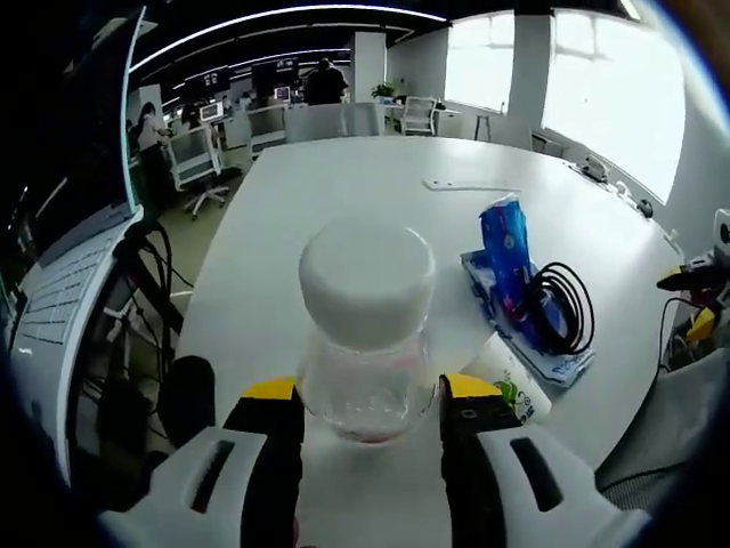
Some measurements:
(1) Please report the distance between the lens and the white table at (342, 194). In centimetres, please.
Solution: 47.0cm
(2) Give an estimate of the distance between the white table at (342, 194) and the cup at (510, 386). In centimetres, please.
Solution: 43.9cm
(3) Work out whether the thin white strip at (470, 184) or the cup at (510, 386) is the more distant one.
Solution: the thin white strip
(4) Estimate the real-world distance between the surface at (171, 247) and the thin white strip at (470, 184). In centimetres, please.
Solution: 234.9cm
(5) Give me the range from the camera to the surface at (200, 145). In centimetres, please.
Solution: 161.2cm
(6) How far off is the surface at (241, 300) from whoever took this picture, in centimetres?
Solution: 26.2cm
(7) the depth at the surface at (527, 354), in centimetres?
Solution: 20.0cm
